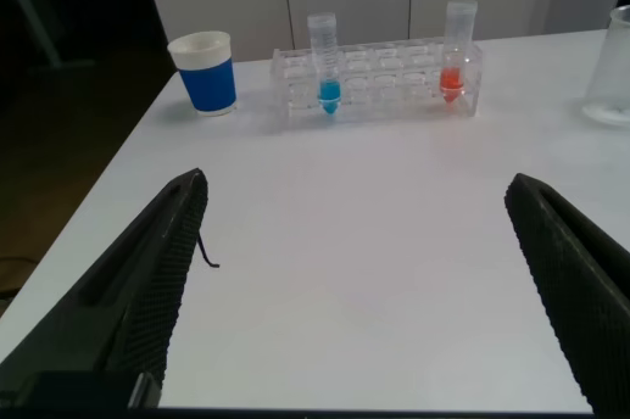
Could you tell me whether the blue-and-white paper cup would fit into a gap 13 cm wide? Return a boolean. true
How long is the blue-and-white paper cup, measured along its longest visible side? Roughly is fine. 10 cm
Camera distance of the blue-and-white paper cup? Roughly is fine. 47 cm
